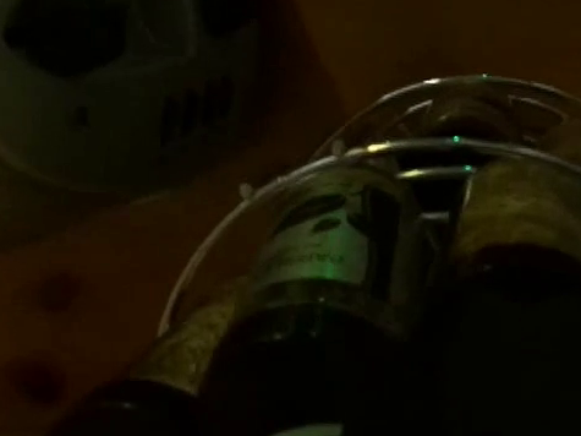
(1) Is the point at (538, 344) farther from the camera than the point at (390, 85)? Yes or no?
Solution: no
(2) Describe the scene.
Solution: In a very dark view, several containers with dark tops sit in a round metal wire rack on a brownish surface. The middle one has a pale label with dark shapes on it. A pale, rounded object with dark markings is at the upper left.
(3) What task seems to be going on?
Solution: Possibly handling containers in a wire rack
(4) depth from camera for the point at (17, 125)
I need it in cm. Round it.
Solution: 26 cm
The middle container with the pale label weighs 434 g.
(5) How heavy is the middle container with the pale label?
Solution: The middle container with the pale label weighs 434 g.
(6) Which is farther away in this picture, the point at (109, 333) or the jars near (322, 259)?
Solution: the point at (109, 333)
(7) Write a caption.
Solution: Dark-topped containers in a round wire rack, seen in dim light.
